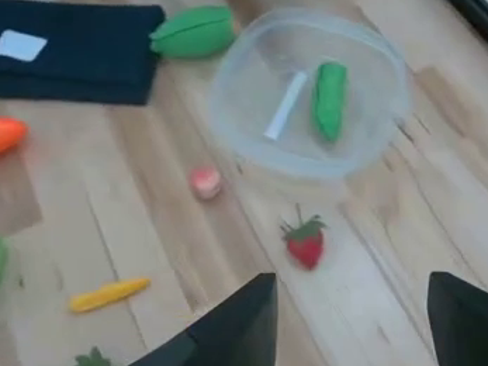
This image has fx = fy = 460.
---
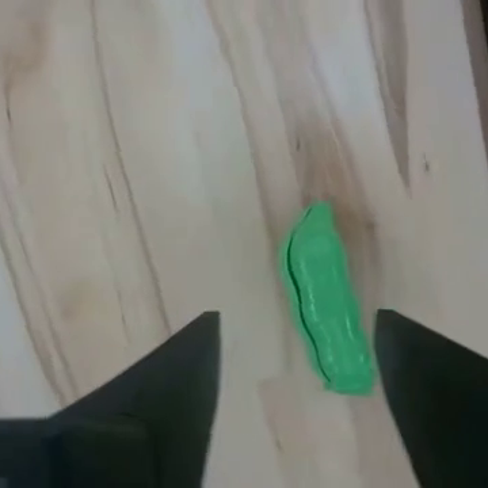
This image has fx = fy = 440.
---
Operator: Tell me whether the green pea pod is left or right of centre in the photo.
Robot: Right
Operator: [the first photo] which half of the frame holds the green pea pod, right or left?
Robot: Right
